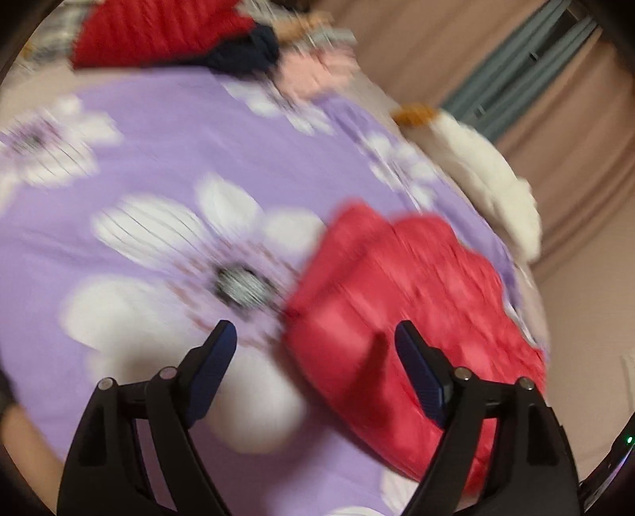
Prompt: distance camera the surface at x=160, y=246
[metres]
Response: 0.154 m

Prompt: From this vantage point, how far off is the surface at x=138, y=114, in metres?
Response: 0.212 m

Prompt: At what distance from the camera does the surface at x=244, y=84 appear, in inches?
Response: 15.6 in

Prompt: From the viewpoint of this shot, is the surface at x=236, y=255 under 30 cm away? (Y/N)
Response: Y

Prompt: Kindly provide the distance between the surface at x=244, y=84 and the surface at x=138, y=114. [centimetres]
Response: 26.8 cm

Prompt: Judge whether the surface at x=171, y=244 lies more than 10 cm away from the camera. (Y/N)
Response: Y

